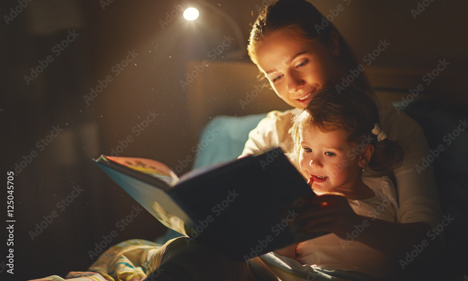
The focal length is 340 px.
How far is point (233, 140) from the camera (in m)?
1.195
